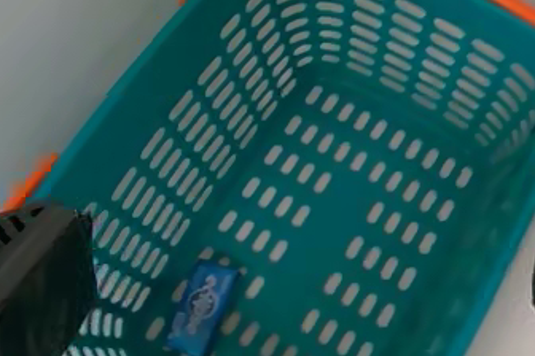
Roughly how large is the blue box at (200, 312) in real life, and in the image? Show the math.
Actual span ≈ 7.6 cm
Edge pixels: (183, 353), (220, 265)
Span in the image = √((220 − 183)² + (353 − 265)²) = 95 px
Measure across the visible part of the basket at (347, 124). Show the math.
Actual span ≈ 25.9 cm
Edge pixels: (78, 135), (473, 335)
Span in the image = √((473 − 78)² + (335 − 135)²) = 443 px
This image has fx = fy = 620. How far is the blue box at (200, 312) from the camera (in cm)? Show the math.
Distance from the camera = focal length × actual span / span in the image = 620 × 7.6 / 95 = 49.6 cm
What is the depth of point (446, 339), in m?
0.36
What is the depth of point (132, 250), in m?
0.48
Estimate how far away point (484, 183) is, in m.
0.55
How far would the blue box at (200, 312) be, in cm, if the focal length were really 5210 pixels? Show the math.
Distance from the camera = focal length × actual span / span in the image = 5210 × 7.6 / 95 = 416.8 cm
